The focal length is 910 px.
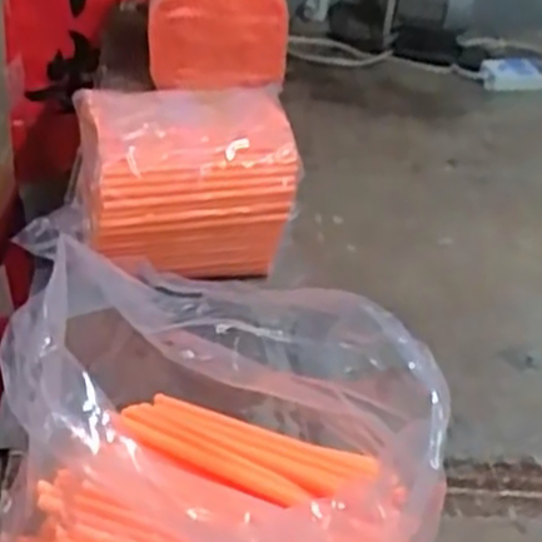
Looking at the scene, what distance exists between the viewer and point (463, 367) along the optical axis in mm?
936

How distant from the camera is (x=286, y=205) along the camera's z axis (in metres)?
0.955

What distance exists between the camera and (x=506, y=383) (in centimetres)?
93.0

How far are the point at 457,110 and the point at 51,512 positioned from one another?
1.015 meters

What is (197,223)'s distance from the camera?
0.948 meters

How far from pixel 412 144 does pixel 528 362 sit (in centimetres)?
46.4

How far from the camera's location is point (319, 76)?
1.497 meters

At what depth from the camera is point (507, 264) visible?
1105 mm

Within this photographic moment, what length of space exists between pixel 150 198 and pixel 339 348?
42.3cm

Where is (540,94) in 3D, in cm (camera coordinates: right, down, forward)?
(42.0, -27.5, 147.4)

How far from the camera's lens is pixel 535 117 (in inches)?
56.07

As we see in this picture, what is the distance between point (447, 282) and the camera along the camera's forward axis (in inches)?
42.13

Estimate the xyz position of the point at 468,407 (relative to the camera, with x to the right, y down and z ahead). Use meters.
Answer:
(0.191, 0.132, 0.891)

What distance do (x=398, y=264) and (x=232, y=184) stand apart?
10.44 inches

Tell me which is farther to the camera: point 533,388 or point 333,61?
point 333,61

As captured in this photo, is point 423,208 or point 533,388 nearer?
point 533,388

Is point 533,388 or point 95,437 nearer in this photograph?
point 95,437

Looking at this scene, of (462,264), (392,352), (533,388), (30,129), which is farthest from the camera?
(30,129)

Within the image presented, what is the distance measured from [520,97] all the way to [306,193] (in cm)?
50.3

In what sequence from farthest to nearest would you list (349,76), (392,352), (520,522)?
(349,76)
(520,522)
(392,352)

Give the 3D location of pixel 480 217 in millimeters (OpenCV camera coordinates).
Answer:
(269, -69, 1204)

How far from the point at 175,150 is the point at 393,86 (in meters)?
0.658

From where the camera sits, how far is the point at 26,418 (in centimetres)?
54.1
